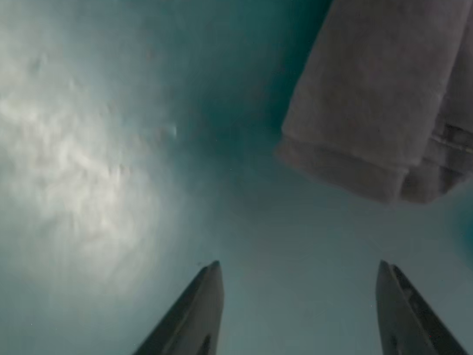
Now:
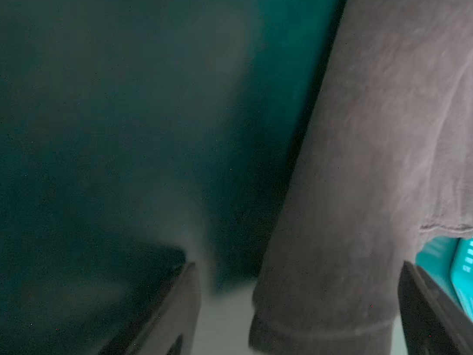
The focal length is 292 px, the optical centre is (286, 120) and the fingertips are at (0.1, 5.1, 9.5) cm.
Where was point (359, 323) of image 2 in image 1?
[355, 145]
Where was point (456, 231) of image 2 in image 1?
out of view
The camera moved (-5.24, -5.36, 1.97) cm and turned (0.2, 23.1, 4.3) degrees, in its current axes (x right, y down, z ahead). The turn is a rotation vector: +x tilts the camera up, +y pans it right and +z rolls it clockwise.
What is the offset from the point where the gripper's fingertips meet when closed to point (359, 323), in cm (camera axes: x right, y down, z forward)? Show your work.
In image 1: (355, 145)
Lens distortion: small
With the camera's turn undone = (355, 145) rotated by (-0.2, -23.1, -4.3) degrees = (237, 145)
Shift in y = 145 - 323 = -178 px
Pixels from centre = 145 - 120 = 25 px
Depth = (focal length * move down - pixels from centre * move ahead) / shift = (292 * (-5.36) - 25 * 1.97) / (-178) = (-1565.12 - 49.25) / (-178) = -1614.37 / (-178) = 9.1 cm
Right of the camera: about 2.3 cm
Down from the camera: about 5.9 cm
From the fingertips = (right, down, depth) - fingertips = (2.3, 5.9, 9.1) - (0.1, 5.1, 9.5) = (2.2, 0.8, -0.4) cm
Between the fingers? maybe
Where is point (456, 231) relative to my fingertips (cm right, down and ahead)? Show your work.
In image 1: out of view, so can't triangulate
Depth: about 23.5 cm
Right of the camera: about 13.7 cm
Down from the camera: about 8.3 cm
From the fingertips = (right, down, depth) - fingertips = (13.7, 8.3, 23.5) - (0.1, 5.1, 9.5) = (13.6, 3.2, 14.0) cm
Between the fingers? no
